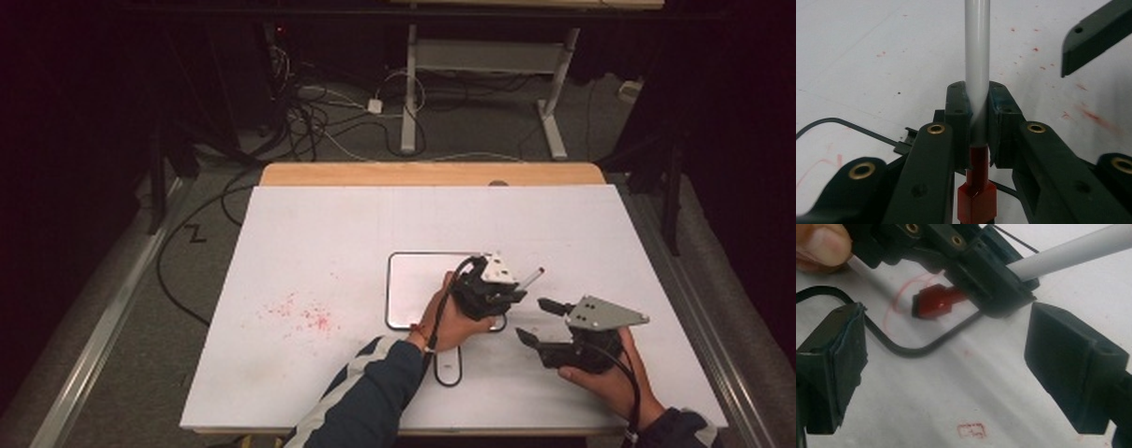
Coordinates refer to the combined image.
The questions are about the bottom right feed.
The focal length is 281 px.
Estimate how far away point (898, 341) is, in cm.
16.7
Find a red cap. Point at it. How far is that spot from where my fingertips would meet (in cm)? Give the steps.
Where the fingertips would meet: at (946, 330), depth ≈ 11.2 cm
Red cap: at (937, 300), depth ≈ 16.3 cm
Ahead = object depth - fingertip depth = 16.3 - 11.2 = 5.1 cm
Right of the fingertips ≈ -0.1 cm
Down from the fingertips ≈ -1.4 cm
Distance = √(ahead² + right² + down²) = √(5.1² + (-0.1)² + (-1.4)²) = 5.3 cm
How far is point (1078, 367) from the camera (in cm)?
7.5
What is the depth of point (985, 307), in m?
0.136
